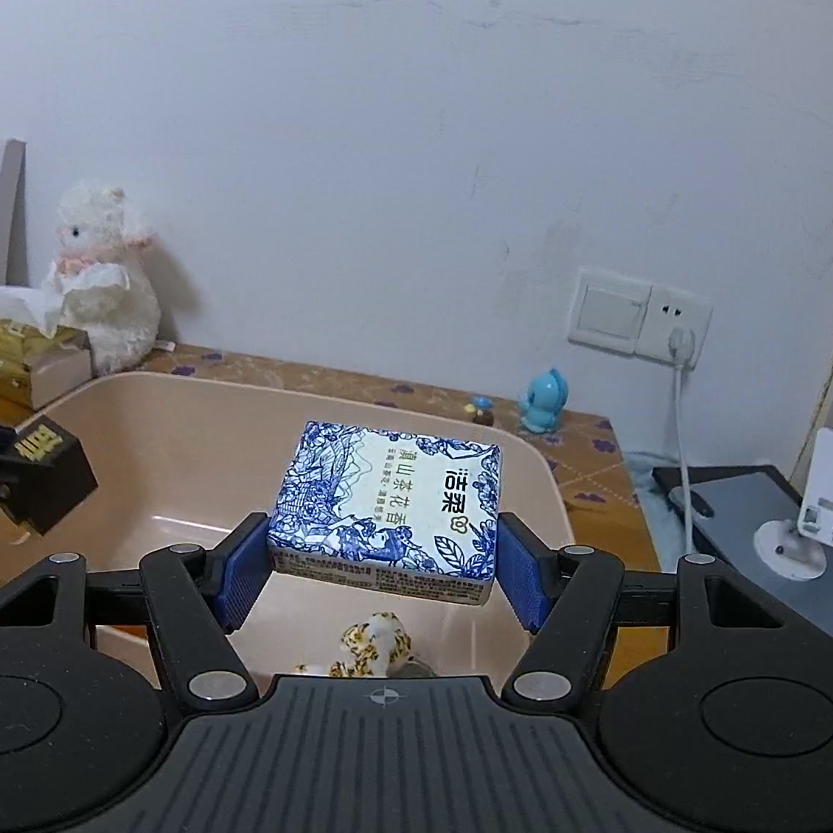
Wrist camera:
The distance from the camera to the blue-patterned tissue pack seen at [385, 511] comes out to 136 mm.
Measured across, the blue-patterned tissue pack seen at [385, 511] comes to 56 mm.
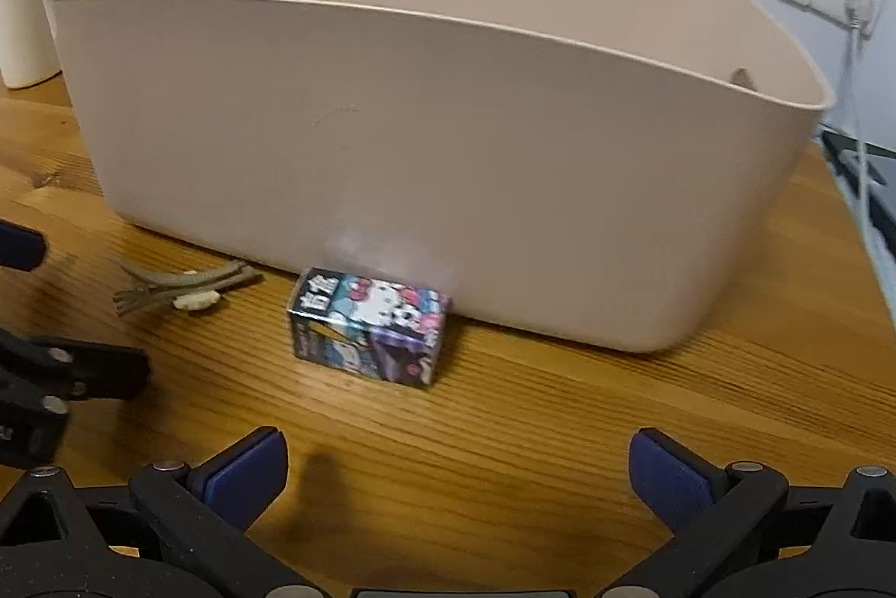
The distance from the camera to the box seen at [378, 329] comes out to 182 mm.
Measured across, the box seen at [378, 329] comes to 33 mm.
